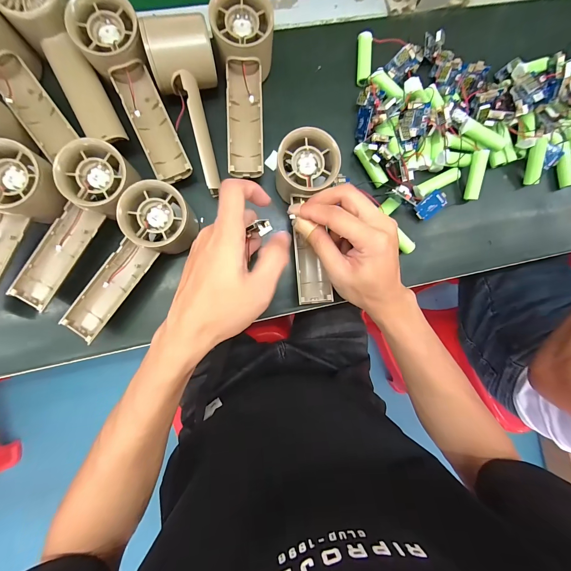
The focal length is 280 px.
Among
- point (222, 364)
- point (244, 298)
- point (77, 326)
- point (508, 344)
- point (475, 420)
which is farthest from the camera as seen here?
point (508, 344)

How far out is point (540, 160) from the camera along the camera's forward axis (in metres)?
0.306

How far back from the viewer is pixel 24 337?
0.930ft

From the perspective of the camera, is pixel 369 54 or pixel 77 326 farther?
pixel 369 54

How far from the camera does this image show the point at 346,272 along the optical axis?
240 millimetres

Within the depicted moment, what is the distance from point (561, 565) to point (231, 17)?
19.43 inches

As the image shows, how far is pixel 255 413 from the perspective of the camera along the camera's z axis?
366 millimetres

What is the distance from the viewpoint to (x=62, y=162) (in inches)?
9.14

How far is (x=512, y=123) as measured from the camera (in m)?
0.304

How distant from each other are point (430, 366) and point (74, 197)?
36.3 centimetres

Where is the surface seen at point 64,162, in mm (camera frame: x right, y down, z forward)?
(-184, -102, 233)

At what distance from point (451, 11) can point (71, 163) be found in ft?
1.432

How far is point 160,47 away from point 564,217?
46.1 centimetres

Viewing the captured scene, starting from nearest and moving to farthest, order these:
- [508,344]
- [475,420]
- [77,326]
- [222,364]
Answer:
[77,326] → [475,420] → [222,364] → [508,344]

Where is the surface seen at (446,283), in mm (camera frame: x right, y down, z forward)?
(633, -8, 1103)

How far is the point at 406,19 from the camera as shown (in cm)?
31.5

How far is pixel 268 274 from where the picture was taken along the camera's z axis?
0.200 m

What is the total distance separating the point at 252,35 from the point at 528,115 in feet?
0.994

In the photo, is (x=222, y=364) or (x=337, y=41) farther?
(x=222, y=364)

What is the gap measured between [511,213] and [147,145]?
15.85 inches

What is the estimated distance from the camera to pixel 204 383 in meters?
0.455

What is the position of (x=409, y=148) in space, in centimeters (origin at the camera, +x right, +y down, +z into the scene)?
(13.2, -14.6, 29.8)
